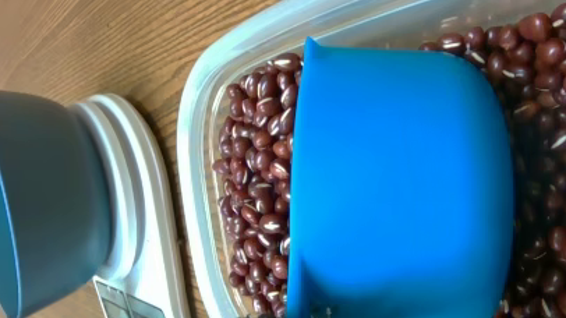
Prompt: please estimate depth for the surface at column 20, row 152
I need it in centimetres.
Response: 27.4 centimetres

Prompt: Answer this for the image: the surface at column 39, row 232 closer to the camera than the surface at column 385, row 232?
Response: no

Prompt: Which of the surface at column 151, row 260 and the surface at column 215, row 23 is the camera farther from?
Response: the surface at column 151, row 260

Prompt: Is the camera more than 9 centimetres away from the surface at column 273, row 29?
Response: yes

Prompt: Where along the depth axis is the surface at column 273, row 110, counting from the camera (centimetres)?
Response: 13.4 centimetres

